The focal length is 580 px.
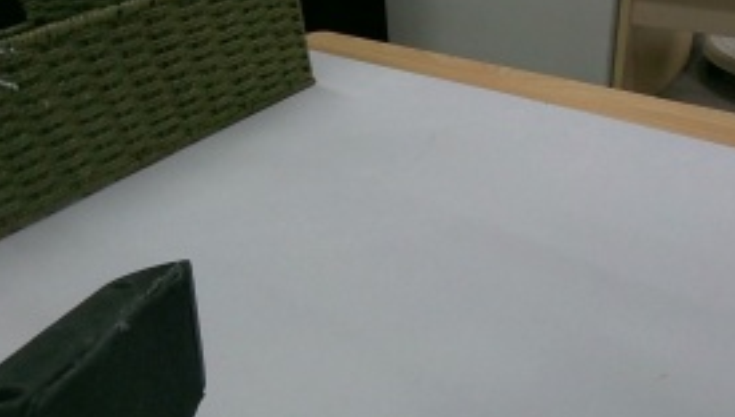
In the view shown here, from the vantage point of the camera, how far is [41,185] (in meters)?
0.44

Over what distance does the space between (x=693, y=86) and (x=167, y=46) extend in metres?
1.76

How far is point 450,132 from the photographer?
0.47 metres

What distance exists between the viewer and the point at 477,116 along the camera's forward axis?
1.588ft

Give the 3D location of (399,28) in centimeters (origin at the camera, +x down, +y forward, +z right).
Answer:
(-56.3, 185.3, 10.5)

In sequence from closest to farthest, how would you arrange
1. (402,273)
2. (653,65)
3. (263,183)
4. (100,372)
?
(100,372)
(402,273)
(263,183)
(653,65)

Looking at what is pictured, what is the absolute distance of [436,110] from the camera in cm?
50.1

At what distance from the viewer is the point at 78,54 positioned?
0.43 metres

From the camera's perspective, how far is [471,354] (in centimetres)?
27.5

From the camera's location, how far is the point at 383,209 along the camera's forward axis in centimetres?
39.1

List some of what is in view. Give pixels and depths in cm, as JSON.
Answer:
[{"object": "basket", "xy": [86, 94], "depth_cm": 44.4}]

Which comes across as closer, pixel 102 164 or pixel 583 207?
pixel 583 207

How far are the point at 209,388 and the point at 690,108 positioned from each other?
0.44 meters

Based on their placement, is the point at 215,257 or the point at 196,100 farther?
the point at 196,100

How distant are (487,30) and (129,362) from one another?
1716 mm

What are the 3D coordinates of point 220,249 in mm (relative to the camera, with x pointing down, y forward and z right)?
(27, 381, -93)

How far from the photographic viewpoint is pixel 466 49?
1.74m

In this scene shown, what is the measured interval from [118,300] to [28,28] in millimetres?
658
